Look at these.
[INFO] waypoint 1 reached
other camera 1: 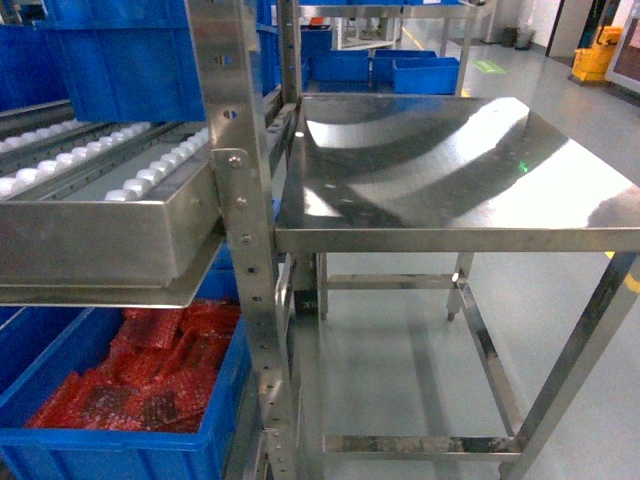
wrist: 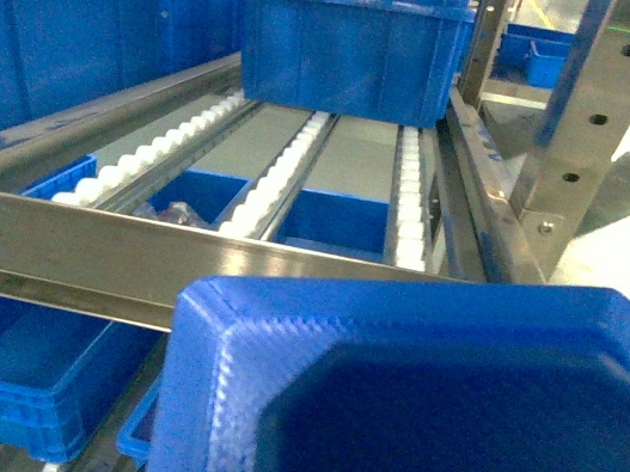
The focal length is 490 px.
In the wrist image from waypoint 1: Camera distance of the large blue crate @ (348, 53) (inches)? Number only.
28.9

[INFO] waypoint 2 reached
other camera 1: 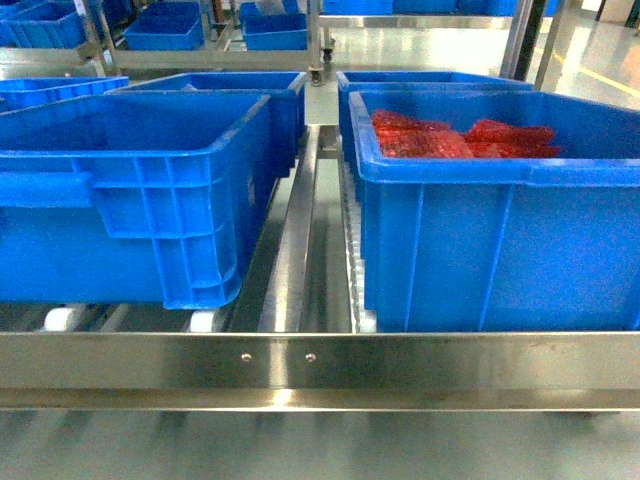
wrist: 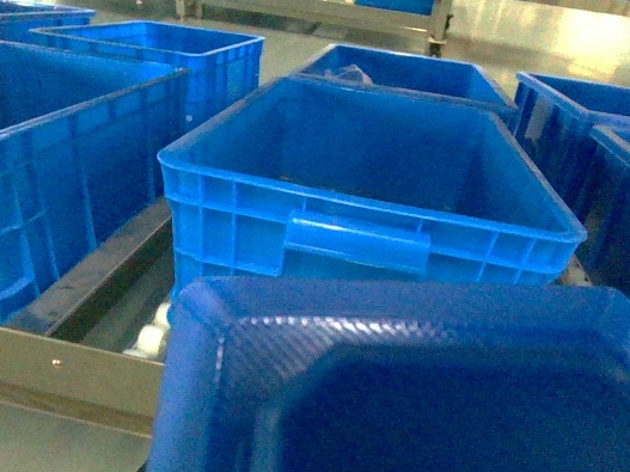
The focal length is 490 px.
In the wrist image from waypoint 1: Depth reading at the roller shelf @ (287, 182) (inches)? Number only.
20.8

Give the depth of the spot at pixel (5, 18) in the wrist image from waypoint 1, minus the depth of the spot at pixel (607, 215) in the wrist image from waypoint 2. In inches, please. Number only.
-4.3

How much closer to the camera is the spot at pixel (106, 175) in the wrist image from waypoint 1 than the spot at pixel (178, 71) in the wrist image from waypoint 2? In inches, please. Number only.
8.8

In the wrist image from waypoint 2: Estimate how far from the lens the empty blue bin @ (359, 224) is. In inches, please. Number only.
13.7

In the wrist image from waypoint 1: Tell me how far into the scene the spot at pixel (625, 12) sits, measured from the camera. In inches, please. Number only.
12.7

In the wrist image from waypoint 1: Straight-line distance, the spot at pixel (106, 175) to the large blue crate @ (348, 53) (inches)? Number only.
16.7

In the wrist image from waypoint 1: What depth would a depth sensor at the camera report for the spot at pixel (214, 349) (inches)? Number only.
2.4

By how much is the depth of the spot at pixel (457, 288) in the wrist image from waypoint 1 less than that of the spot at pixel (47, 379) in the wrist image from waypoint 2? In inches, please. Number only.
13.7

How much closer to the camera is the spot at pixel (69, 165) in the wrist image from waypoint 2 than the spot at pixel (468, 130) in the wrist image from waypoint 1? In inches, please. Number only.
8.2

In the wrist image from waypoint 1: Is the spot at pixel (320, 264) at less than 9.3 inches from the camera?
no

